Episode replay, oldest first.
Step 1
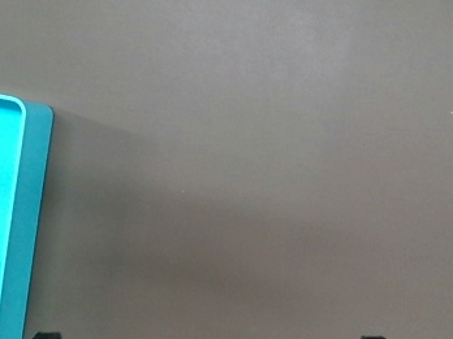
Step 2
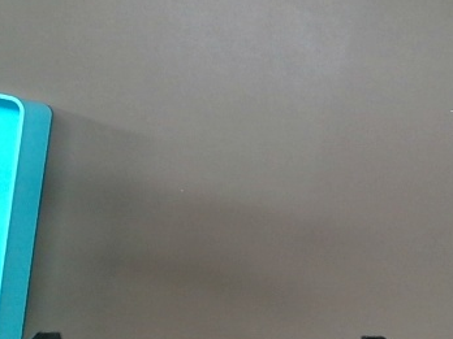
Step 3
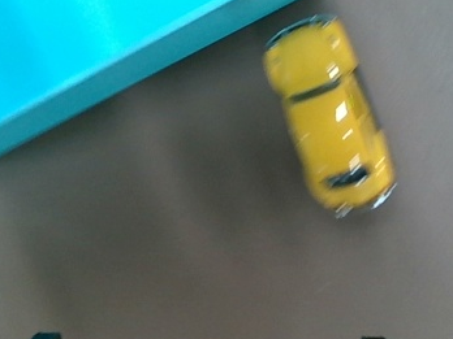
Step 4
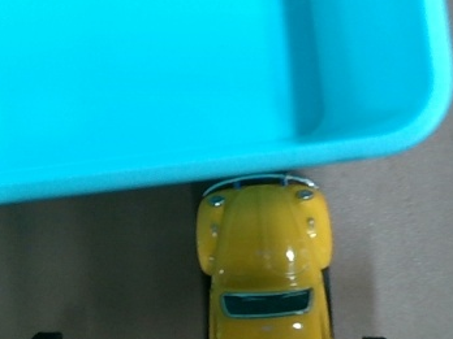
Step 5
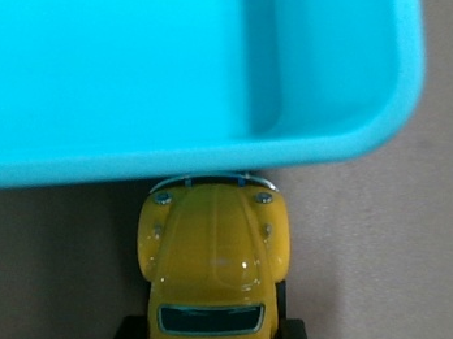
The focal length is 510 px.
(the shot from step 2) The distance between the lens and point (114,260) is 23.7 inches.
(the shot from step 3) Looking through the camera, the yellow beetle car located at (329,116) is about 9.8 inches away.
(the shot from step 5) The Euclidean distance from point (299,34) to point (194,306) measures 3.4 inches.
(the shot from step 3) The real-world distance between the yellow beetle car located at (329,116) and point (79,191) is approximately 7.1 inches.
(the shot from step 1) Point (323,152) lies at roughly 22.8 inches from the camera.
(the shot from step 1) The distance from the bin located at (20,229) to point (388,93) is 16.9 inches.
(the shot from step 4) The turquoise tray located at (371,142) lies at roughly 3.9 inches from the camera.
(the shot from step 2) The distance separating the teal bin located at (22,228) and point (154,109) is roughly 7.5 inches.
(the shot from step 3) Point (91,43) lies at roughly 12.6 inches from the camera.
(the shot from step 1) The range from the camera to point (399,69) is 22.1 inches.
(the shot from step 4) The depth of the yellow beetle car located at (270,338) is 5.7 inches.
